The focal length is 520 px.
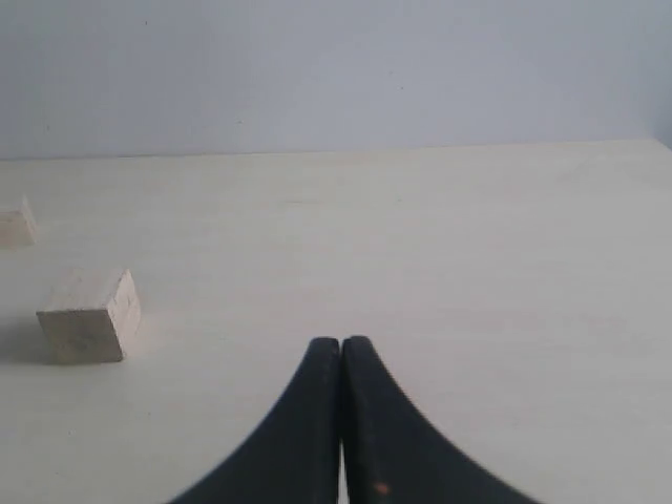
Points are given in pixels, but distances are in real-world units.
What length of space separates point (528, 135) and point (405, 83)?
18.4cm

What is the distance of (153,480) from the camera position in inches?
11.91

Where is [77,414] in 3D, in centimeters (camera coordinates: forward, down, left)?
(34.3, 12.0, 16.8)

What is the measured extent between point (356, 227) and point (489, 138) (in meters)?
0.278

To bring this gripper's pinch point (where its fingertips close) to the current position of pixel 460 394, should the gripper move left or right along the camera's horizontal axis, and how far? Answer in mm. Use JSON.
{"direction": "right", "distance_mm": 83}

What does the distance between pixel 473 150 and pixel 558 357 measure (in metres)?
0.374

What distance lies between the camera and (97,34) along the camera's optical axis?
0.620m

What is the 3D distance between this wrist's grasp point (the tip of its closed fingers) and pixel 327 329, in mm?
288

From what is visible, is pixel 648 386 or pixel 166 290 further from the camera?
pixel 166 290

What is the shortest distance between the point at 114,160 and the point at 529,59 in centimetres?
54.0

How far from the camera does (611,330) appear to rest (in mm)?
396

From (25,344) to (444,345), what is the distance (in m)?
0.316

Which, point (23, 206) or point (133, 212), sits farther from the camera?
point (133, 212)

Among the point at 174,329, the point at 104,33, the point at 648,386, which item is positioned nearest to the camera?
the point at 648,386

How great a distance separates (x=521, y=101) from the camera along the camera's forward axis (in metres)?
0.670

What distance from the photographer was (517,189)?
23.34 inches

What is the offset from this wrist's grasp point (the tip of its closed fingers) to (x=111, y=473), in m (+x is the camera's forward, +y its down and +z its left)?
(0.187, 0.108, 0.132)

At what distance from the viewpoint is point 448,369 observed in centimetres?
36.7

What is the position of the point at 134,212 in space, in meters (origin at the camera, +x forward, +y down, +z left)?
(0.560, -0.020, 0.215)

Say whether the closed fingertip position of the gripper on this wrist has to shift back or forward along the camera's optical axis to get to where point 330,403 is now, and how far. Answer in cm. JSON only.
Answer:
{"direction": "back", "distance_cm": 3.2}

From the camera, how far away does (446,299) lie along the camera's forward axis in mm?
431

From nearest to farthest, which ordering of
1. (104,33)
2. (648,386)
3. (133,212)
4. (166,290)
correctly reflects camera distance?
(648,386) < (166,290) < (133,212) < (104,33)

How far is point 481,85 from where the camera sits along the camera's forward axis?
65.9 centimetres

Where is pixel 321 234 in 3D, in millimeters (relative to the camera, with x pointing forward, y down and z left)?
(518, 4, 13)

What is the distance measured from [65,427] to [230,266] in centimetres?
18.6

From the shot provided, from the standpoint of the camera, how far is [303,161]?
2.198 feet

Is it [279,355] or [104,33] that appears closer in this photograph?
[279,355]
